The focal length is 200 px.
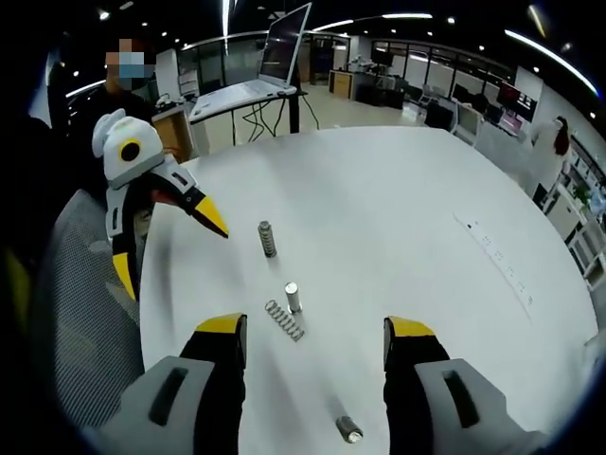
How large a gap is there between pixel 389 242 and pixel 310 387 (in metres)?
0.22

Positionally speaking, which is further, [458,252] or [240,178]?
[240,178]

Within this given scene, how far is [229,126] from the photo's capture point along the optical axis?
273.2cm

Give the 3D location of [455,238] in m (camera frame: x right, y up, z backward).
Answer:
(0.259, -0.012, -0.291)

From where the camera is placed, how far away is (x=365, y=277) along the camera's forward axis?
24.7 centimetres

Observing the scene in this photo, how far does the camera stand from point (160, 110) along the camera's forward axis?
1316mm

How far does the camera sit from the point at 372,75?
3484 millimetres

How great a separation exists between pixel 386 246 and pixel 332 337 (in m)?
0.15

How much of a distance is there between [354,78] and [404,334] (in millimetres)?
5007

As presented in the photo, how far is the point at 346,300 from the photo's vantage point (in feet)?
0.74

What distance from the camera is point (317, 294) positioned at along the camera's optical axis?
0.760 ft

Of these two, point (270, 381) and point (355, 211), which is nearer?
point (270, 381)

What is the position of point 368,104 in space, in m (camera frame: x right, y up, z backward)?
(1.351, 2.971, -3.887)

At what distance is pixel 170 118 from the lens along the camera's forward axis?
131.3 cm

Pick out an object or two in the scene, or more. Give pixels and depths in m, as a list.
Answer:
- bare pin (292, 297): 0.180 m

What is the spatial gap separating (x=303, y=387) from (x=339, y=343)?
2.45 inches

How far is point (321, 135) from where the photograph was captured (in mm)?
551

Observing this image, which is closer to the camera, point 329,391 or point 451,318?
point 329,391
